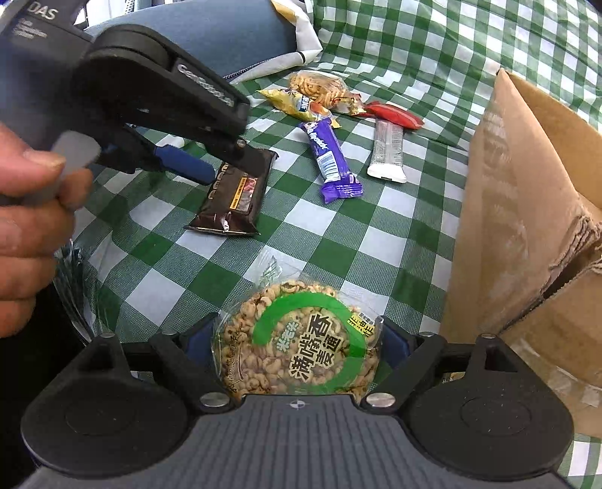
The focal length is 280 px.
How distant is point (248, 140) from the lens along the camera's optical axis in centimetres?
29.0

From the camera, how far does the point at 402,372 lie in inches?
2.68

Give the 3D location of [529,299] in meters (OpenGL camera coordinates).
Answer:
(0.087, -0.018, -0.078)

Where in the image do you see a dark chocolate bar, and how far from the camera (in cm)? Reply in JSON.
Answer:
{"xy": [235, 196], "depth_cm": 20.8}

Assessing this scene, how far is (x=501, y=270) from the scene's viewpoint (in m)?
0.109

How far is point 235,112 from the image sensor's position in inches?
4.29

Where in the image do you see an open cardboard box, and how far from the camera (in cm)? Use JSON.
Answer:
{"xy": [527, 188], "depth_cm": 10.0}

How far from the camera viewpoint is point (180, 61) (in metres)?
0.083

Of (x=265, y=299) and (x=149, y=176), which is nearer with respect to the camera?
(x=265, y=299)

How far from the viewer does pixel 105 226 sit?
7.31 inches

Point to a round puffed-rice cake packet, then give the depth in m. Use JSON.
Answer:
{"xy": [297, 350], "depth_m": 0.104}

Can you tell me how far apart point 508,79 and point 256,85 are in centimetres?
35.2

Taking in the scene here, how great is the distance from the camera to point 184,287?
17.6cm

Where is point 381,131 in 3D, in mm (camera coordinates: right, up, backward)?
(103, 150, -315)

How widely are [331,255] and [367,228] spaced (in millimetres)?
43

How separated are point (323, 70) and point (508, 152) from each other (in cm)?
39.5

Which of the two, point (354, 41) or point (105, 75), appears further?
point (354, 41)

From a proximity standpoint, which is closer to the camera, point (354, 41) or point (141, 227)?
point (141, 227)

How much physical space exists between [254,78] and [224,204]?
0.296m

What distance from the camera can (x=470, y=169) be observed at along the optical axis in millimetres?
269
